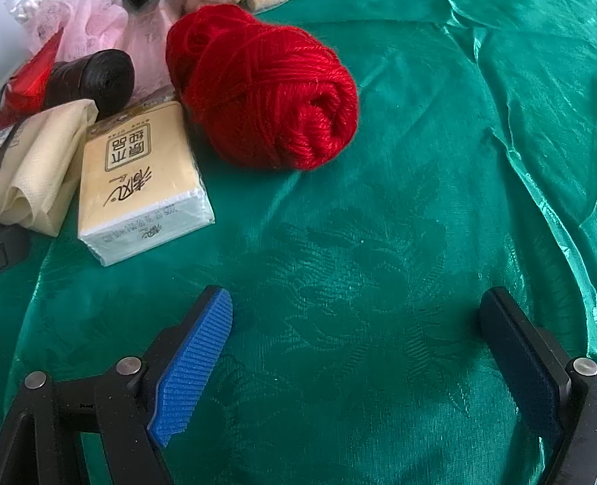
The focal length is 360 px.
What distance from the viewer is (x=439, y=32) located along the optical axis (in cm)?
21.7

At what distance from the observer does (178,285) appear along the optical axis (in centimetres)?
13.8

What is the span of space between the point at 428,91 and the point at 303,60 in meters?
0.094

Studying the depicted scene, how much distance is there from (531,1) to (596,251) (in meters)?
0.305

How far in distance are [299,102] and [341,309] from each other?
2.95 inches

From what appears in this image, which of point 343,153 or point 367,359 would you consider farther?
point 343,153

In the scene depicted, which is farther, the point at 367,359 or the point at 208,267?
the point at 208,267

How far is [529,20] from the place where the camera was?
22.4 centimetres

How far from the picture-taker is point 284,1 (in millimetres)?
267

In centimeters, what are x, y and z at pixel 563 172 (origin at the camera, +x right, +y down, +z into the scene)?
(12.7, -3.1, 13.9)

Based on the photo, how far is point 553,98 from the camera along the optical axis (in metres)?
0.168

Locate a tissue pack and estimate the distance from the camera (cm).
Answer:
(139, 182), 13.6 cm

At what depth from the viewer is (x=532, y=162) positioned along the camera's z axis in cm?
14.5

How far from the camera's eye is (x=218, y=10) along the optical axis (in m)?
0.154

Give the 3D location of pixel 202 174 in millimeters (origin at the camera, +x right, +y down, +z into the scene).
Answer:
(-46, -31, 168)

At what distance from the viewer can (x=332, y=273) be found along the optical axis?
0.433 ft

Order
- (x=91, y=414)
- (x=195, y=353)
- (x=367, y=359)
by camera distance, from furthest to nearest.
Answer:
(x=367, y=359) → (x=195, y=353) → (x=91, y=414)

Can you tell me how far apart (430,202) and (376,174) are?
2.7 centimetres
